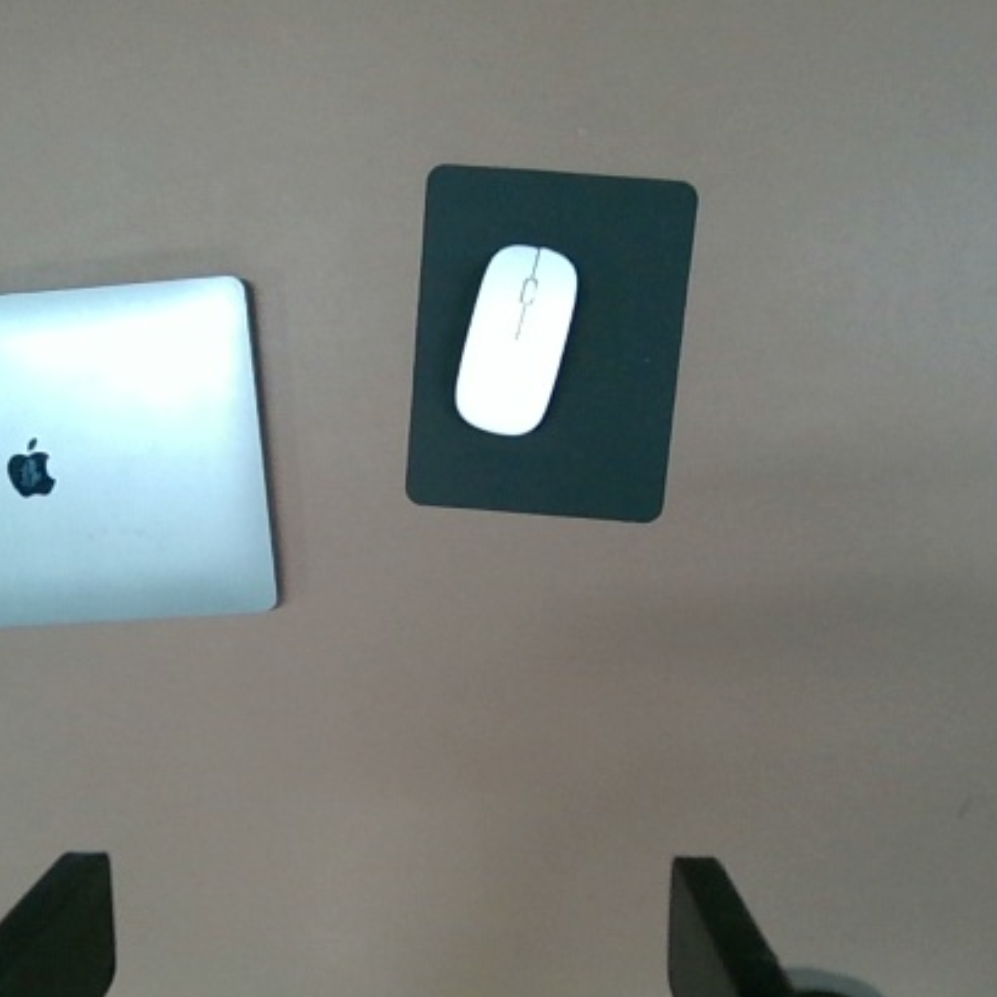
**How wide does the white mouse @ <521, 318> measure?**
5.8 centimetres

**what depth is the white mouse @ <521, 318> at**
56.4 centimetres

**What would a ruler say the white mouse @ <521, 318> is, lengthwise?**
11.2 centimetres

